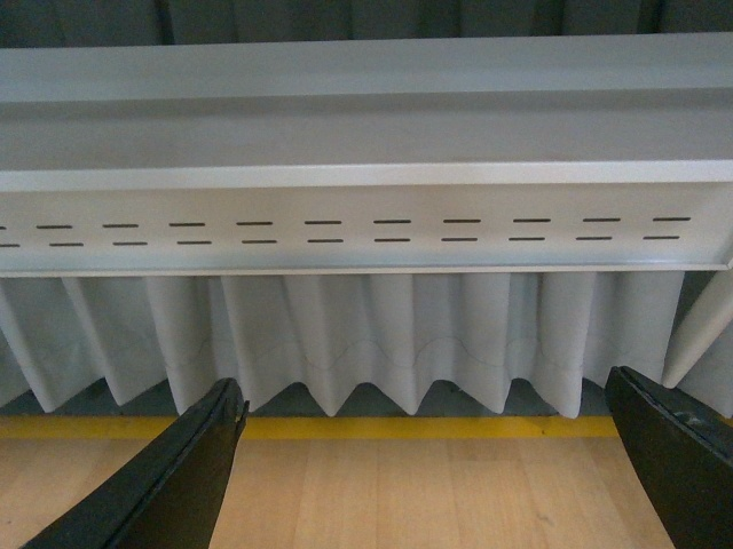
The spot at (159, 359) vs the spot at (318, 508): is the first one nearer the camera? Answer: no
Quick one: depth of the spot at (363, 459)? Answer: 73.7 centimeters
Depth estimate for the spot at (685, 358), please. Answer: 70.0 centimeters
